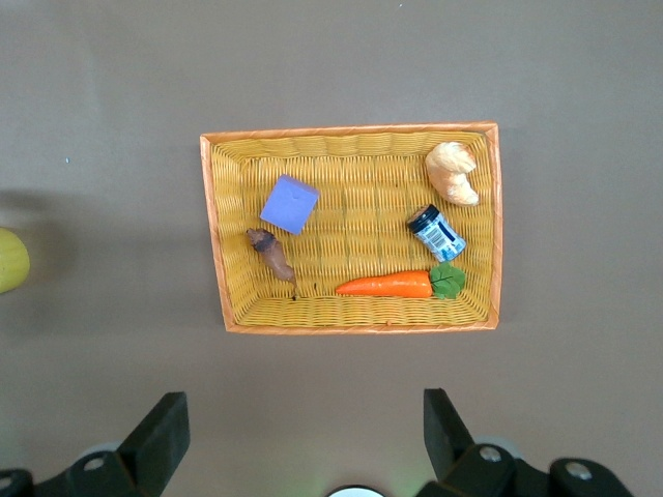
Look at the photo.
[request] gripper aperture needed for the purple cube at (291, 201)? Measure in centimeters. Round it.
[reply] 6 centimeters
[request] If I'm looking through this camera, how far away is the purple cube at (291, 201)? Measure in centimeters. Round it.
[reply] 54 centimeters
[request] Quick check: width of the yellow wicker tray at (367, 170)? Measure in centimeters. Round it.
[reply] 39 centimeters
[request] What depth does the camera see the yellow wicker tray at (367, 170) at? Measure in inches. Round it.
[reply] 23 inches
